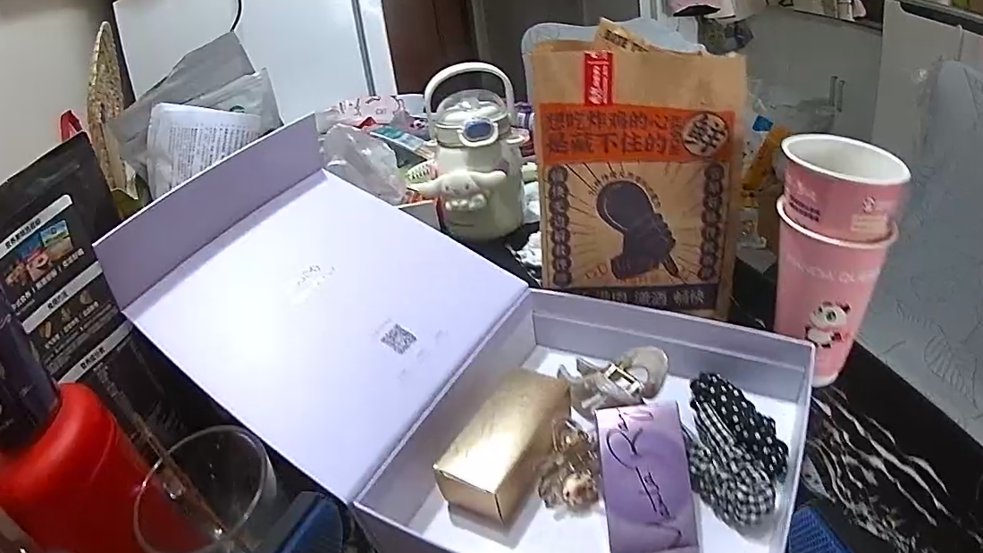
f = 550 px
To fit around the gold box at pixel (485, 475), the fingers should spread 0.052 meters.
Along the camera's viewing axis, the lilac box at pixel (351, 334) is 0.342 meters out.
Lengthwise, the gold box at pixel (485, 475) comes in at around 0.104 meters.
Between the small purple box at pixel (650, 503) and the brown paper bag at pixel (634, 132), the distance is 0.242 meters.
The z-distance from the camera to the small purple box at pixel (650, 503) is 0.297 meters.
